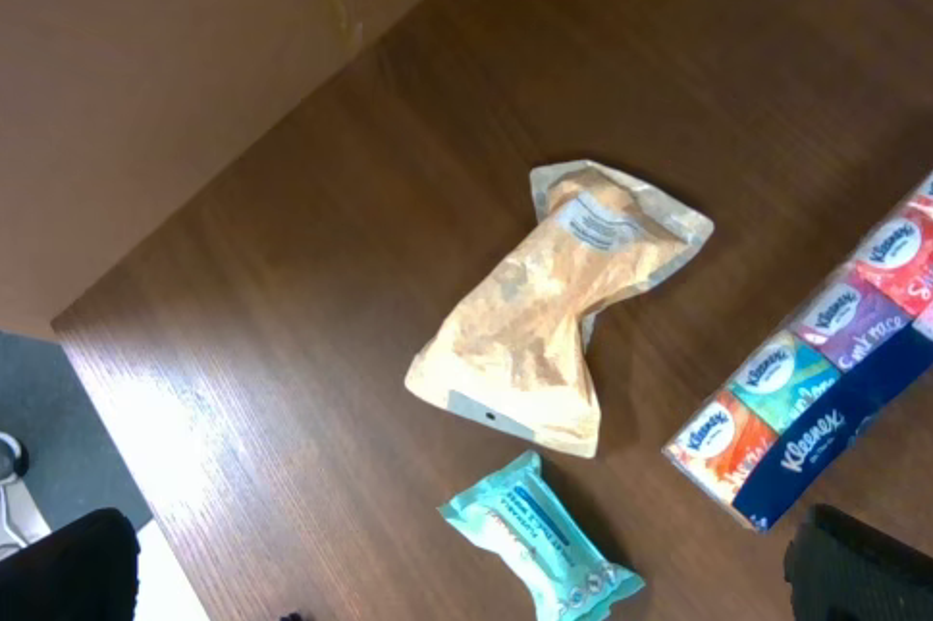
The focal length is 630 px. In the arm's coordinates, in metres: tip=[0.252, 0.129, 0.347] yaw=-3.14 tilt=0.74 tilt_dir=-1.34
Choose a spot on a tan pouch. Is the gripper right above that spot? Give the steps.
Tan pouch: at (500, 371)
Going straight down, the gripper lands at: (589, 504)
Offset right in the picture ≈ -0.059 m
Offset up in the picture ≈ 0.091 m
Picture right, in the arm's axes = (cos(yaw), sin(yaw)) = (cos(-3.14), sin(-3.14)) = (-1.000, -0.002)
Picture up, in the arm's axes = (-sin(yaw), cos(yaw)) = (0.002, -1.000)
Move = offset right × picture right + offset up × picture up = -0.059 × (-1.000, -0.002) + 0.091 × (0.002, -1.000) = (0.059, -0.091) m
Goal = tip + move = (0.252, 0.129) + (0.059, -0.091) = (0.311, 0.038) m
Distance to move = √(0.059² + (-0.091)²) = 0.108 m
Lined up (within 0.02 m)? 0.108 ≥ 0.02, so no
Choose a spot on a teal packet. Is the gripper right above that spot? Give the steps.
Teal packet: at (506, 513)
Going straight down, the gripper lands at: (589, 504)
Offset right in the picture ≈ -0.052 m
Offset up in the picture ≈ -0.006 m
Picture right, in the arm's axes = (cos(yaw), sin(yaw)) = (cos(-3.14), sin(-3.14)) = (-1.000, -0.002)
Picture up, in the arm's axes = (-sin(yaw), cos(yaw)) = (0.002, -1.000)
Move = offset right × picture right + offset up × picture up = -0.052 × (-1.000, -0.002) + (-0.006) × (0.002, -1.000) = (0.052, 0.006) m
Goal = tip + move = (0.252, 0.129) + (0.052, 0.006) = (0.304, 0.135) m
Distance to move = √(0.052² + 0.006²) = 0.052 m
Lined up (within 0.02 m)? 0.052 ≥ 0.02, so no
